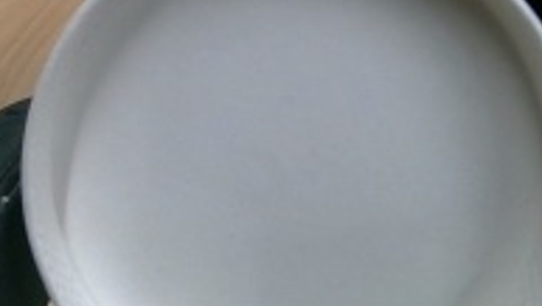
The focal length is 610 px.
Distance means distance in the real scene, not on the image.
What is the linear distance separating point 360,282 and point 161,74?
0.119 ft

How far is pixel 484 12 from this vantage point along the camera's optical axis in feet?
0.246

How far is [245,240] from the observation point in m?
0.079

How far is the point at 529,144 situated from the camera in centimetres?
7.7

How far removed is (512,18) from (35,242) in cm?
6.3

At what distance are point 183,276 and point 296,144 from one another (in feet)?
0.072

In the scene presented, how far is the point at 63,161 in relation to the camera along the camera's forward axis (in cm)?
7.6

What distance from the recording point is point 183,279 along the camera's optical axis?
0.079 m

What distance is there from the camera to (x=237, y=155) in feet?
0.256

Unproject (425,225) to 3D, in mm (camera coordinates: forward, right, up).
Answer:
(79, 19, -9)

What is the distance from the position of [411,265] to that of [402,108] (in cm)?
2.0

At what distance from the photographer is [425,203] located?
0.258ft

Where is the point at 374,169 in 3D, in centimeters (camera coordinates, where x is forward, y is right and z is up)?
(7.8, 1.3, -0.2)

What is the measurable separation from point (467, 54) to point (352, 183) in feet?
0.070

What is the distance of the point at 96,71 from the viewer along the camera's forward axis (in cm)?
7.5

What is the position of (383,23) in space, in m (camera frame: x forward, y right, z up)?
(0.077, 0.014, 0.016)

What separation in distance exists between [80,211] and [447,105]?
0.159 feet

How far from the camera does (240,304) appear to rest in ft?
0.259
